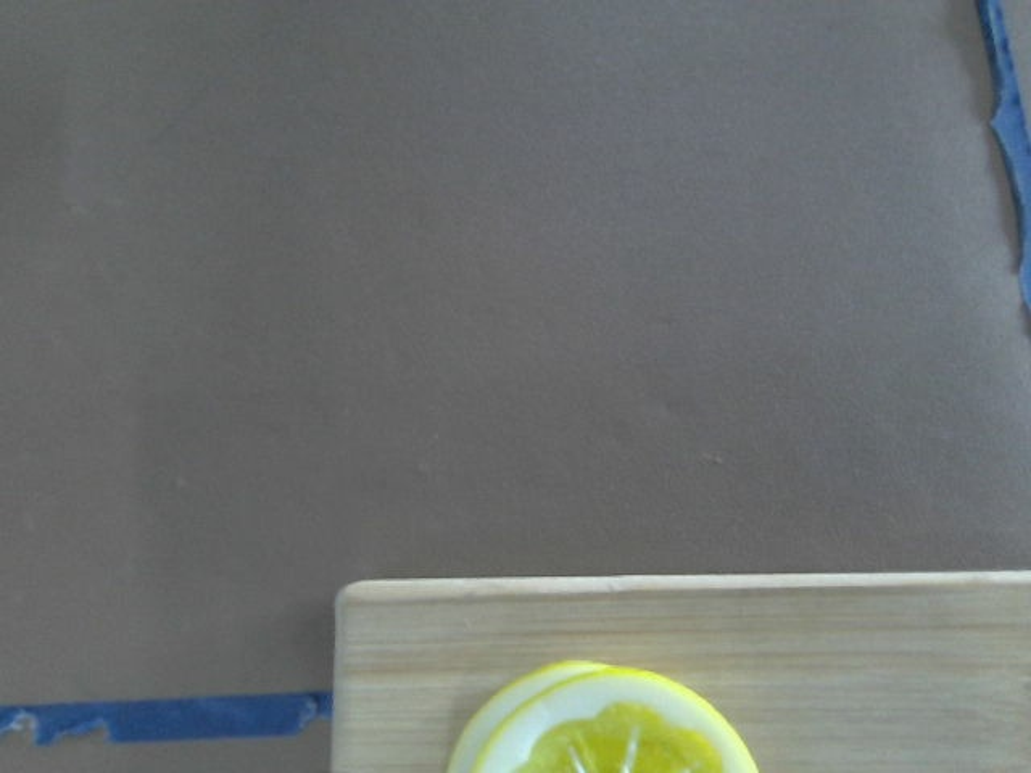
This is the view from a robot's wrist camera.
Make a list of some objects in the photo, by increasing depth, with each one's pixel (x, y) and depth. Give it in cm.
yellow lemon slice: [606, 720]; 14.4 cm
yellow lemon slice: [476, 733]; 15.2 cm
wooden cutting board: [817, 673]; 15.8 cm
blue tape: [210, 717]; 18.5 cm

